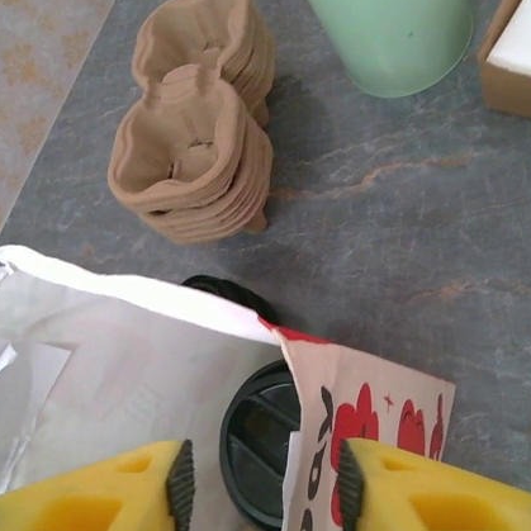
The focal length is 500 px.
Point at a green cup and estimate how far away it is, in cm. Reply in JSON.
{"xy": [398, 28], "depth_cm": 33.9}
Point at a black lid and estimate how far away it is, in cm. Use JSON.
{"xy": [251, 461], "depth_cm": 23.6}
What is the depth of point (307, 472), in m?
0.110
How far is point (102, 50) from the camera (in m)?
0.637
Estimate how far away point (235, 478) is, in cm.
23.5
